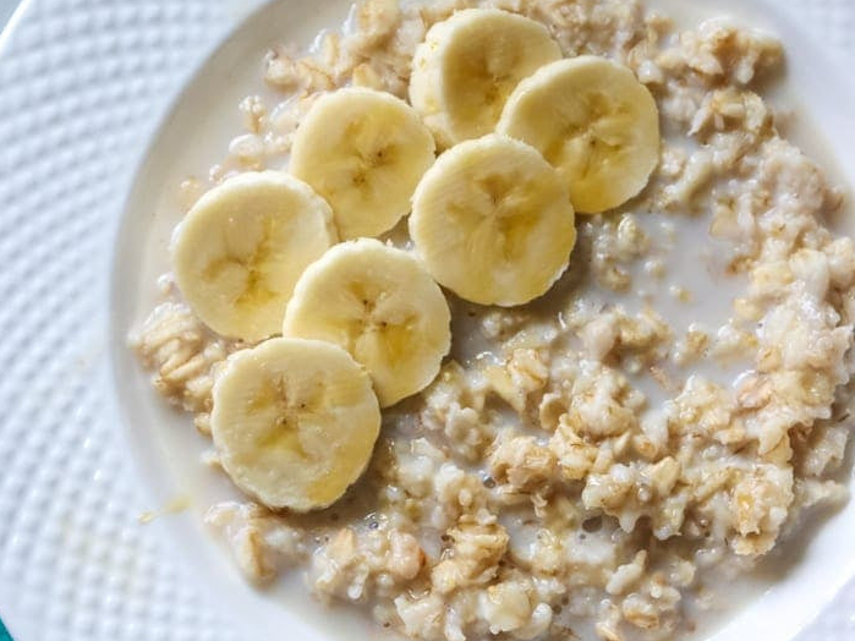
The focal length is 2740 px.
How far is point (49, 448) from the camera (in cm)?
52.3
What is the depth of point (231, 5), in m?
0.543
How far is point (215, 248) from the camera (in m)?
0.527
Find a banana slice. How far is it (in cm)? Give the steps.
Position in the image: (294, 421)
Edge pixels: (268, 340), (322, 508)
Span in the image = sqrt((322 - 268)^2 + (508 - 340)^2) = 176 px
Actual span ≈ 3.3 cm
Depth = focal length * actual span / span in the image = 2740 * 3.3 / 176 = 51.4 cm
